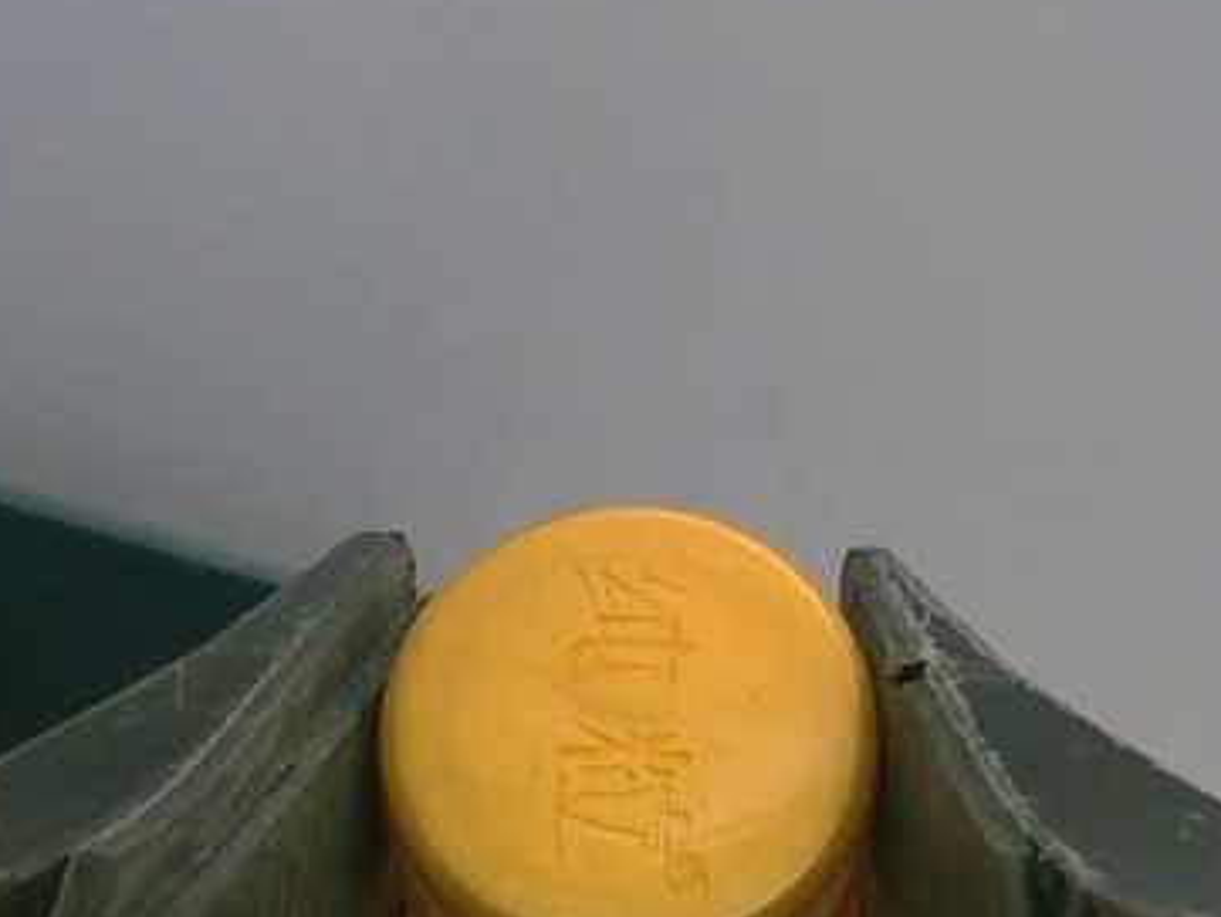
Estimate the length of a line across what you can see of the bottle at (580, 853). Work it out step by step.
Actual size ≈ 3.4 cm
Edge pixels: (401, 855), (858, 851)
Apparent size = √((858 - 401)² + (855 - 851)²) = 457 px
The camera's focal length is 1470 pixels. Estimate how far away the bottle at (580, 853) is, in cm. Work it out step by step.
Depth = focal length × actual size / apparent size = 1470 × 3.4 / 457 = 10.9 cm
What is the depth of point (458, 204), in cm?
56.2
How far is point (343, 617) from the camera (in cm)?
11.6
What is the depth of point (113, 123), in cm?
55.4
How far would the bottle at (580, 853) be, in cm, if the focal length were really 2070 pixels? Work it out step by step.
Depth = focal length × actual size / apparent size = 2070 × 3.4 / 457 = 15.4 cm
